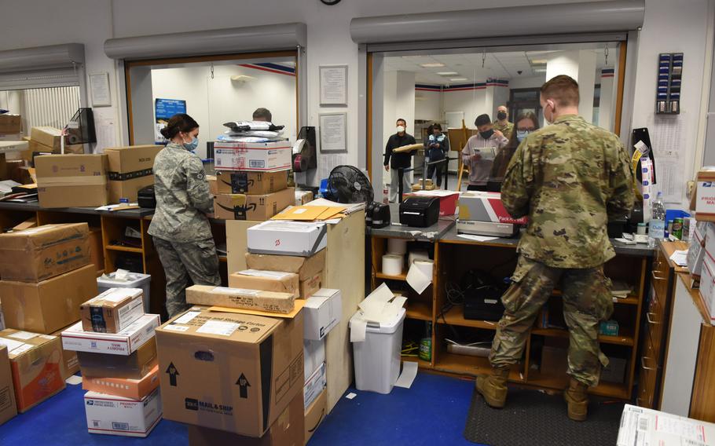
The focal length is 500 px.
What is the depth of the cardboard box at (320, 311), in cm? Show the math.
Opposite edges: (320, 289), (320, 340)
Physical size ≈ 24.0 cm
Size in the image = 340 - 289 = 51 px
Distance from the camera = focal length * physical size / size in the image = 500 * 24.0 / 51 = 235.3 cm
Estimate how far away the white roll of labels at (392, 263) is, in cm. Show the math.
Opposite edges: (392, 253), (392, 276)
Physical size ≈ 14.5 cm
Size in the image = 276 - 253 = 23 px
Distance from the camera = focal length * physical size / size in the image = 500 * 14.5 / 23 = 315.2 cm
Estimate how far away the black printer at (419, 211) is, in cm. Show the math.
Opposite edges: (399, 211), (439, 211)
Physical size ≈ 25.7 cm
Size in the image = 439 - 399 = 40 px
Distance from the camera = focal length * physical size / size in the image = 500 * 25.7 / 40 = 321.2 cm
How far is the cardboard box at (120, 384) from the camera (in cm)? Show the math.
Opposite edges: (83, 388), (159, 376)
Physical size ≈ 39.1 cm
Size in the image = sqrt((159 - 83)^2 + (388 - 376)^2) = 77 px
Distance from the camera = focal length * physical size / size in the image = 500 * 39.1 / 77 = 253.9 cm
